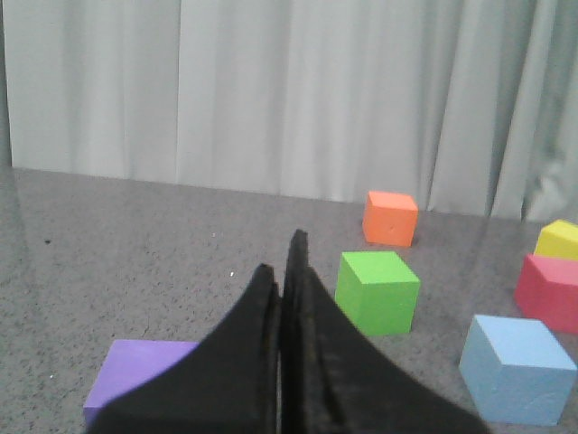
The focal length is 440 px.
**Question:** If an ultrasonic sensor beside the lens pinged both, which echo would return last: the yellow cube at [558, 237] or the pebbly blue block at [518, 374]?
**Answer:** The yellow cube.

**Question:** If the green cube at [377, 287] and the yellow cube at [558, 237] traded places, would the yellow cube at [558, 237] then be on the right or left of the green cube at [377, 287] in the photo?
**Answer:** Left.

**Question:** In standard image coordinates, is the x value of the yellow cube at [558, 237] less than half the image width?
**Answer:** No.

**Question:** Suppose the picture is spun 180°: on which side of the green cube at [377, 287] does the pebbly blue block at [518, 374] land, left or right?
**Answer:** Left.

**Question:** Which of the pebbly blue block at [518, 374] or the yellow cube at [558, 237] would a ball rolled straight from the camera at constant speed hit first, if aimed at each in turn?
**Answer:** The pebbly blue block.

